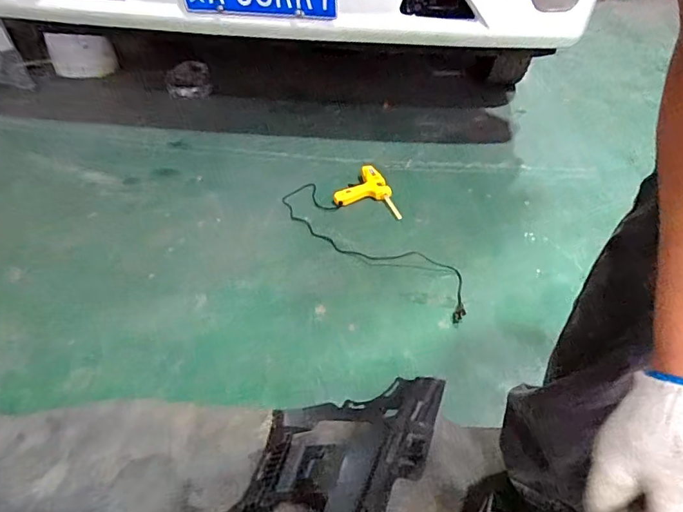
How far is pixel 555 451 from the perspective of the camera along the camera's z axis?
1.849 ft

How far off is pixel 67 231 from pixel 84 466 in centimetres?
69.6

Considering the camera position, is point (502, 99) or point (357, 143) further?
point (502, 99)

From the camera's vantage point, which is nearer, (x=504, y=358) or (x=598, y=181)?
(x=504, y=358)

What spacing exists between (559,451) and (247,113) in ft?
5.844

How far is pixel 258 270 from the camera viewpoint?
1136mm

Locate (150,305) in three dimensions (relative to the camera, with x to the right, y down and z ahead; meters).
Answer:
(-0.374, 0.096, 1.053)

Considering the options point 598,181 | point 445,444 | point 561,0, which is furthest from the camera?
point 598,181

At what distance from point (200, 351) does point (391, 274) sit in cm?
40.7

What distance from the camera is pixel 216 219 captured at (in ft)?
4.364

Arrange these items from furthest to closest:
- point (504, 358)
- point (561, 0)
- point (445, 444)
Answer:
point (561, 0) > point (504, 358) > point (445, 444)

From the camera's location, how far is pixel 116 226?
4.303 ft

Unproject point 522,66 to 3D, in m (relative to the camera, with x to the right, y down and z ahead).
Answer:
(0.838, -0.877, 2.080)

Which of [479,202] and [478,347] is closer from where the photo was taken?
[478,347]

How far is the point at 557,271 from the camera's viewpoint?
105.8 centimetres

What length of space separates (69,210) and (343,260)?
734 millimetres

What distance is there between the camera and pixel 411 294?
1.019 m

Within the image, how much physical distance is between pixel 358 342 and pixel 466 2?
3.230 ft

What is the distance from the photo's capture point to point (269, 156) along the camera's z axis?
1.614 m

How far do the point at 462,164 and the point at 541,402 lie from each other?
110.1 cm

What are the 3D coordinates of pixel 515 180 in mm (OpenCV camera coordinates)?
(546, -236, 1435)

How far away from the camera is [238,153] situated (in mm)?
1619

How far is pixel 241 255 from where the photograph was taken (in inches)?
46.66
